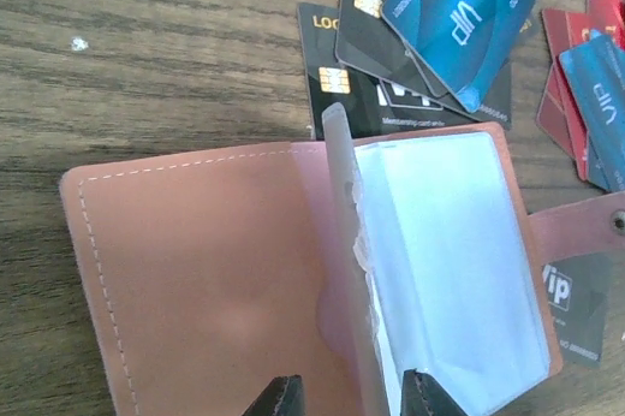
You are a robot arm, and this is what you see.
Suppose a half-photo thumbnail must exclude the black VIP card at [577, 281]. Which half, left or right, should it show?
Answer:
left
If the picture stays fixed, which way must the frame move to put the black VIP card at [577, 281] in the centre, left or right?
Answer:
right
